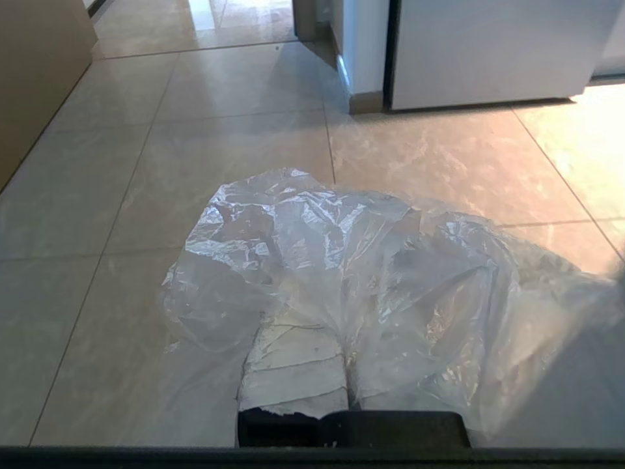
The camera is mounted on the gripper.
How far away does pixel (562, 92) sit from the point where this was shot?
140.1cm
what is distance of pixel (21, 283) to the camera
98.2cm
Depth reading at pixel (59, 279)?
98.8cm
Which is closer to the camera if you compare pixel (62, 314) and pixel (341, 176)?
pixel (62, 314)
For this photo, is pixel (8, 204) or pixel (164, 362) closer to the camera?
pixel (164, 362)
